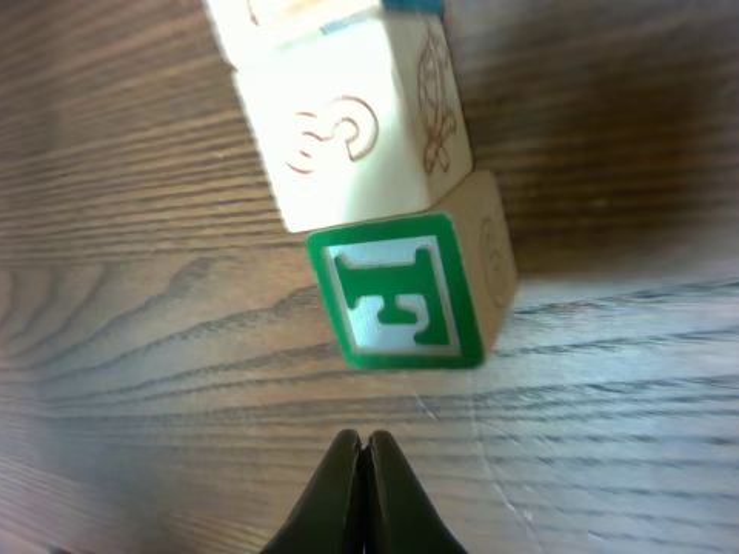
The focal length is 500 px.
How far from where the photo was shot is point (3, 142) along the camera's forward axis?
17.3cm

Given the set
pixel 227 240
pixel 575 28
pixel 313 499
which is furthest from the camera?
pixel 227 240

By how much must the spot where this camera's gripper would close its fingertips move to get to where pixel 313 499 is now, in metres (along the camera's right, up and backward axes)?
(-0.006, 0.005, 0.029)

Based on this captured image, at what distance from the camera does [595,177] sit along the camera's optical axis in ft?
0.32

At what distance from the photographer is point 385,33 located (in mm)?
75

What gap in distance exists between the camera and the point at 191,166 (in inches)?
5.53

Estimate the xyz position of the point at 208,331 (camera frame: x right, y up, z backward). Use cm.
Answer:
(-5.4, -1.8, -16.7)

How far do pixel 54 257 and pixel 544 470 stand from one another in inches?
7.31

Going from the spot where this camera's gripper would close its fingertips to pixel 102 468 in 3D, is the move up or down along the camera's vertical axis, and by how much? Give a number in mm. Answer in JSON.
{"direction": "down", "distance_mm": 62}

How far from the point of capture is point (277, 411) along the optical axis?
16.9 centimetres

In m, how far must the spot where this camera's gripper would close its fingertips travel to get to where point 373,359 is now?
0.02

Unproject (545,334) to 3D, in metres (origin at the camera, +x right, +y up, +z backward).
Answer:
(0.041, -0.013, -0.116)

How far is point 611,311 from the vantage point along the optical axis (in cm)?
10.7

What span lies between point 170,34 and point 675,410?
15.0 centimetres

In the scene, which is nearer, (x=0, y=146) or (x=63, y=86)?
(x=63, y=86)

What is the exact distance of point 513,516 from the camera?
14.2 cm

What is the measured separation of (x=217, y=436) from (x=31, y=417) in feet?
0.46

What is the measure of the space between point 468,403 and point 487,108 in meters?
0.07

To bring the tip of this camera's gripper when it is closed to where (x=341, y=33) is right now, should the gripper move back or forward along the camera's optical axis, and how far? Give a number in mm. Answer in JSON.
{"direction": "back", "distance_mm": 18}

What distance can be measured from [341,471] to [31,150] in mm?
163

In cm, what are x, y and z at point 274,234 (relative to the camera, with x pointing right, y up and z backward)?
(-2.6, 1.2, -13.8)

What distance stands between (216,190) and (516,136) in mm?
83

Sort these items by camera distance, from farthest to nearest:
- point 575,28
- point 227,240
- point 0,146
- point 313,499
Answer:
1. point 0,146
2. point 227,240
3. point 575,28
4. point 313,499

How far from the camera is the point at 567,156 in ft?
0.32

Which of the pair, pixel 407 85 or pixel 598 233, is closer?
pixel 407 85

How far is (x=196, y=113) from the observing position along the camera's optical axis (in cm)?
13.2

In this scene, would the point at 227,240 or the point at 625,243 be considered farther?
the point at 227,240
